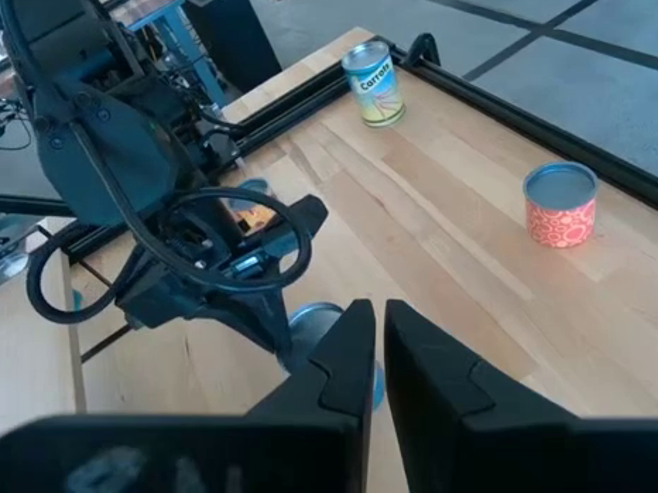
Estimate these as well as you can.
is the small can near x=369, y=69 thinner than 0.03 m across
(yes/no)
no

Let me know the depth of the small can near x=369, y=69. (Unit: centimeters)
The camera sees the small can near x=369, y=69 at a depth of 61.2 cm.

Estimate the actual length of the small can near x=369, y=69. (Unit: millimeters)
Judging from the image, the small can near x=369, y=69 is about 118 mm long.

